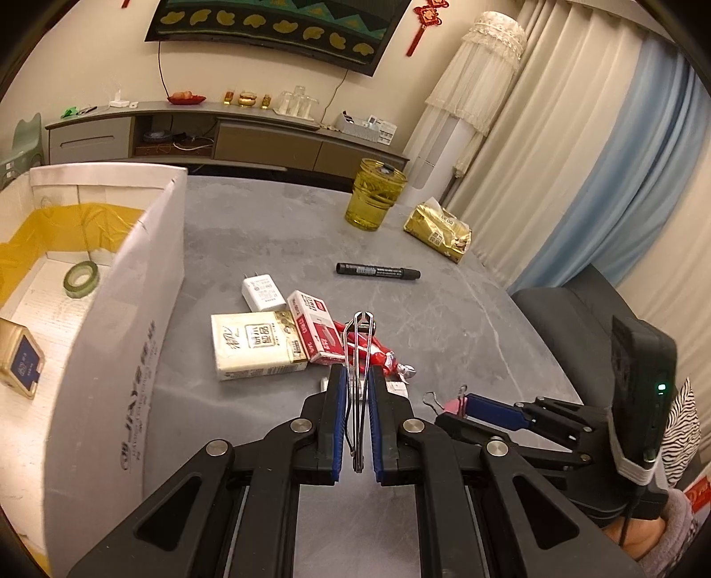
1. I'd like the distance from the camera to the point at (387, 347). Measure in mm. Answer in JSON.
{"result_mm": 291}
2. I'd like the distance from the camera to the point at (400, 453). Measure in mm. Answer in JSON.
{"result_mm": 69}
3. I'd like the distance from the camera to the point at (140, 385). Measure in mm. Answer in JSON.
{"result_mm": 130}
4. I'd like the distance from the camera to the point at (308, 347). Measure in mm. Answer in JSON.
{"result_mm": 216}
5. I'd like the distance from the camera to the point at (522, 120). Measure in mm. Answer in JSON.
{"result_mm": 1311}
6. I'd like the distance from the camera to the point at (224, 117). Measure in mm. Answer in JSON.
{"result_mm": 1075}
